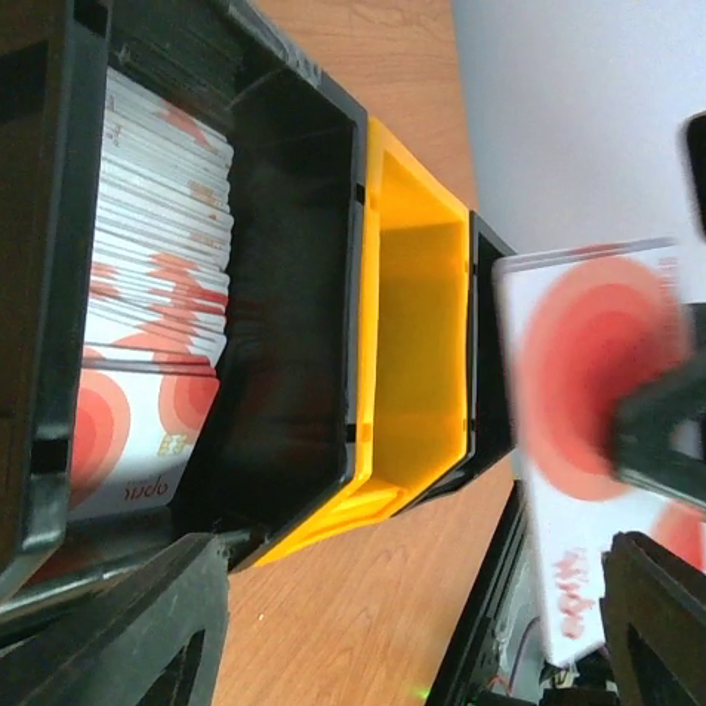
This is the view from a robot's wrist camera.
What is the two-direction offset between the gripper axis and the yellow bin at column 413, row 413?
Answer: Right: 0.2 centimeters and down: 9.3 centimeters.
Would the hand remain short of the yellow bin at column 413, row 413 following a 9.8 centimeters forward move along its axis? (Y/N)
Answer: Y.
